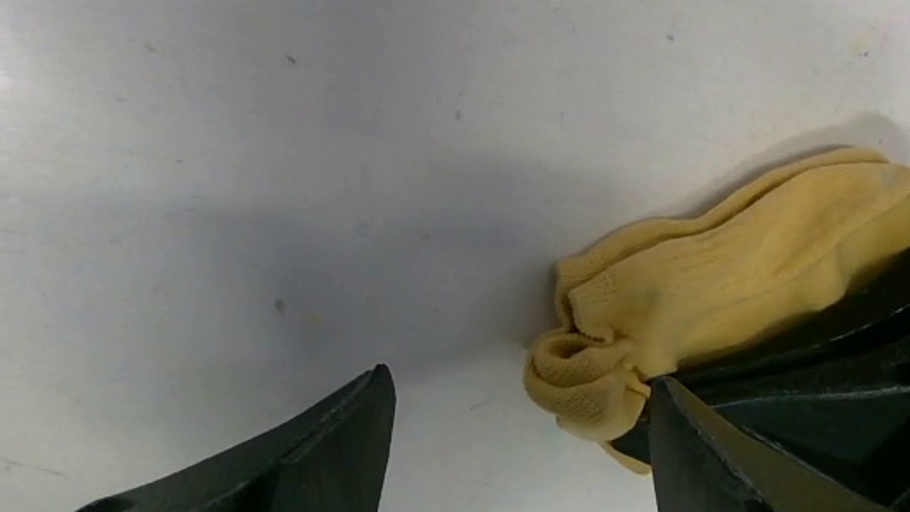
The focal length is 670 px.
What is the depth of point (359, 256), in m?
0.147
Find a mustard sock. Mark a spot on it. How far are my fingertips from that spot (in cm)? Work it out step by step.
Where the fingertips would meet: pixel (520, 388), depth ≈ 14.9 cm
Mustard sock: pixel (670, 294), depth ≈ 17.7 cm
Forward = object depth − fingertip depth = 17.7 − 14.9 = 2.8 cm
Right of the fingertips ≈ 3.8 cm
Down from the fingertips ≈ -2.1 cm
Straight-line distance = √(forward² + right² + down²) = √(2.8² + 3.8² + (-2.1)²) = 5.2 cm
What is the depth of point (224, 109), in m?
0.121
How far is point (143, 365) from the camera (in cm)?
13.7
